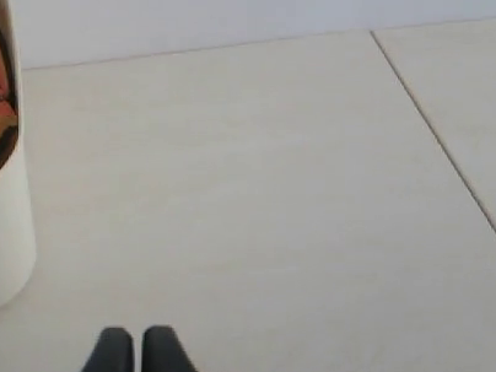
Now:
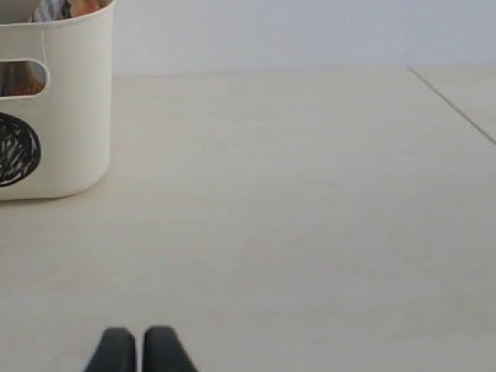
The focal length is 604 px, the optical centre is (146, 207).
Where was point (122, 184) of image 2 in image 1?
[52, 278]
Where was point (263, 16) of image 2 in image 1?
out of view
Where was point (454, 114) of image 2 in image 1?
[416, 120]
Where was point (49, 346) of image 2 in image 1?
out of view
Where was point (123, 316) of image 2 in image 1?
out of view
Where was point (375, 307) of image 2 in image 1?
out of view
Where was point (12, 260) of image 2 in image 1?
out of view
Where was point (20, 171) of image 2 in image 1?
out of view
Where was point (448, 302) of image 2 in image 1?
out of view
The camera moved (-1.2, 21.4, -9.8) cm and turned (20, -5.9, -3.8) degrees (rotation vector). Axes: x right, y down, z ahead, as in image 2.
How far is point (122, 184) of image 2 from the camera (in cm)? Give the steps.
Same point in image 1: (52, 278)
Lens distortion: small
With the camera's turn undone = (52, 278) rotated by (-20, 5.9, 3.8) degrees = (96, 503)
Shift in y = 503 − 184 = 319 px
Pixels from centre = 503 − 207 = 296 px
Depth = (focal length × move down − pixels from centre × move ahead) / shift = (604 × 21.4 − 296 × (-9.8)) / 319 = (12925.6 − (-2900.8)) / 319 = 15826.4 / 319 = 49.6 cm
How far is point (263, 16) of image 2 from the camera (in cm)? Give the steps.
Same point in image 1: out of view, so can't triangulate
Estimated depth ≈ 64.8 cm
